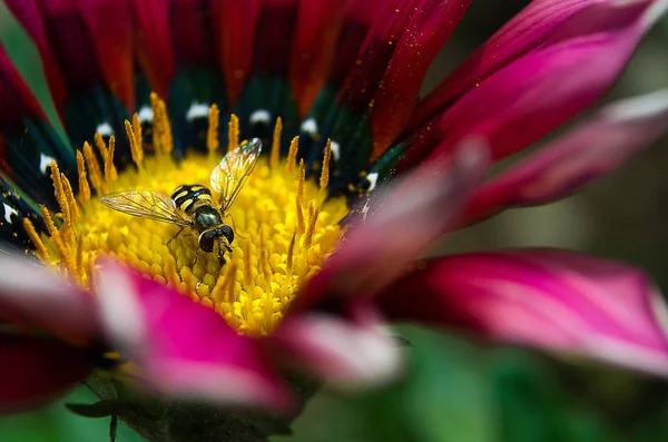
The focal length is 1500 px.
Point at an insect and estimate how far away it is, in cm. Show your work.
Location: (196, 200)
Endpoints: (105, 205), (254, 167)
Span in pixels = sqrt((254 - 105)**2 + (205 - 167)**2) = 154 px
Real span ~ 1.4 cm
Distance from the camera = focal length * real span / span in pixels = 1500 * 1.4 / 154 = 13.6 cm
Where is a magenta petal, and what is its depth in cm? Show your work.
Location: (183, 342)
Endpoints: (98, 286), (283, 406)
Span in pixels = sqrt((283 - 98)**2 + (406 - 286)**2) = 221 px
Real span ~ 1.5 cm
Distance from the camera = focal length * real span / span in pixels = 1500 * 1.5 / 221 = 10.2 cm
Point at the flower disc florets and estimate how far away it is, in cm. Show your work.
Location: (178, 262)
Endpoints: (27, 219), (334, 246)
Span in pixels = sqrt((334 - 27)**2 + (246 - 219)**2) = 308 px
Real span ~ 2.8 cm
Distance from the camera = focal length * real span / span in pixels = 1500 * 2.8 / 308 = 13.6 cm
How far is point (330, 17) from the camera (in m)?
0.152
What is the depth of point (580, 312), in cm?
10.7
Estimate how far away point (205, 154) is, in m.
0.156
